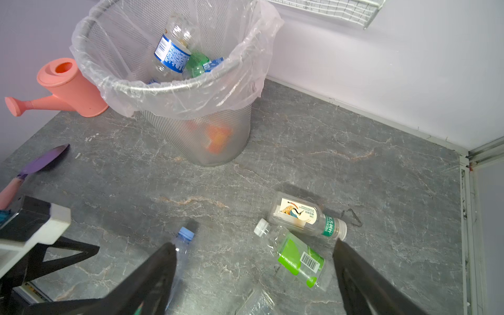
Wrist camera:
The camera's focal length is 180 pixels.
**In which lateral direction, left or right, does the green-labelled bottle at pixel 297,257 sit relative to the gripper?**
Right.

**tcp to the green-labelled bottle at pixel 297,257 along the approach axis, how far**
15.0 centimetres forward.

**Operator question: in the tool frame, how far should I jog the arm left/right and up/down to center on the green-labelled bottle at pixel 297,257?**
8.3 centimetres right, 22.7 centimetres down.

